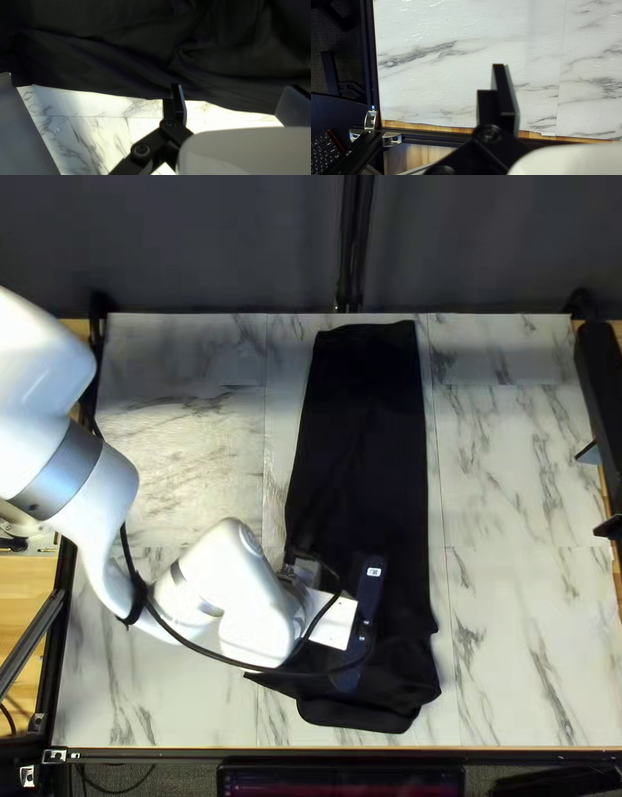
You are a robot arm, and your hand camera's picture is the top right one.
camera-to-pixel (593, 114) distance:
51.9 centimetres
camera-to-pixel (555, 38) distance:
49.2 centimetres
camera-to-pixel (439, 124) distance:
56.7 centimetres
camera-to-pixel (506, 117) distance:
11.1 centimetres
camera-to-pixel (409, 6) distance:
51.1 centimetres
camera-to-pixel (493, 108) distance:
12.6 centimetres
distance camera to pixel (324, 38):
148.7 centimetres
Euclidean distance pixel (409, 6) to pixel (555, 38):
23.7 centimetres
